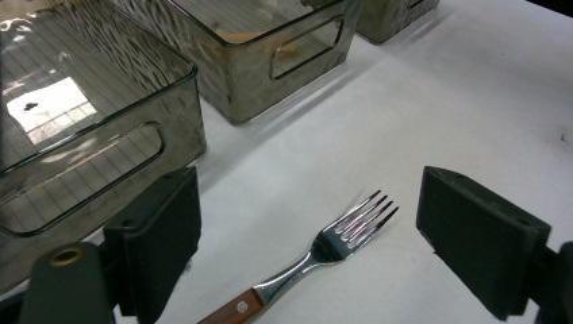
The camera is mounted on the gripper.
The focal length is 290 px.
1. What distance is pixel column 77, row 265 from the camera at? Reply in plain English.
The estimated depth of pixel column 77, row 265 from the camera is 2.3 inches.
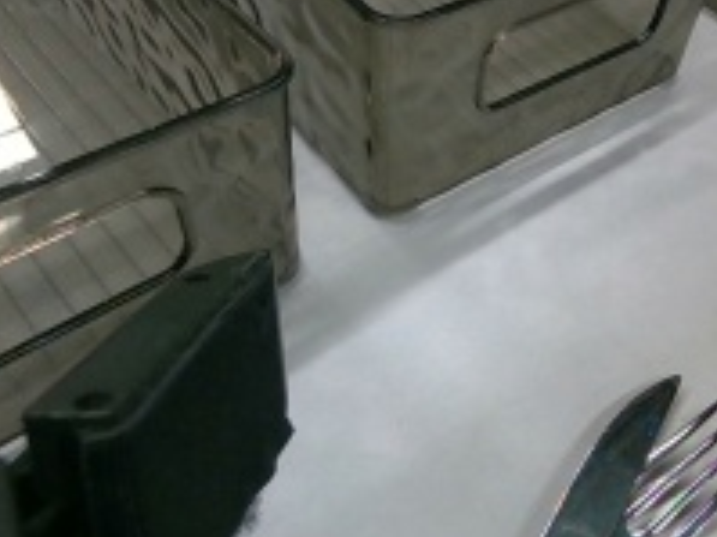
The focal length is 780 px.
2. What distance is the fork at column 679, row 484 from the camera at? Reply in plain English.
The estimated depth of the fork at column 679, row 484 from the camera is 7.8 inches.
